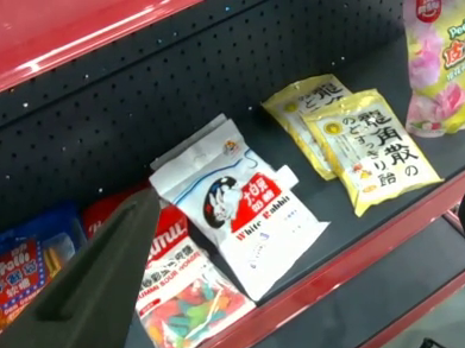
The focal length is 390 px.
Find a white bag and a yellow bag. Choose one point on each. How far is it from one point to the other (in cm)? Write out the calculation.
White bag: pixel (215, 179), depth ≈ 53.0 cm
Yellow bag: pixel (382, 166), depth ≈ 54.4 cm
Offset in the image plane ≈ 22.9 cm
Depth offset = 54.4 − 53.0 = 1.4 cm
Total distance = √(offset in the image plane² + depth offset²) = √(22.9² + 1.4²) = 22.9 cm
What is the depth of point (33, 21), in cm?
13.3
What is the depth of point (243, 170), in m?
0.54
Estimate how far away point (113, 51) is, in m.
0.48
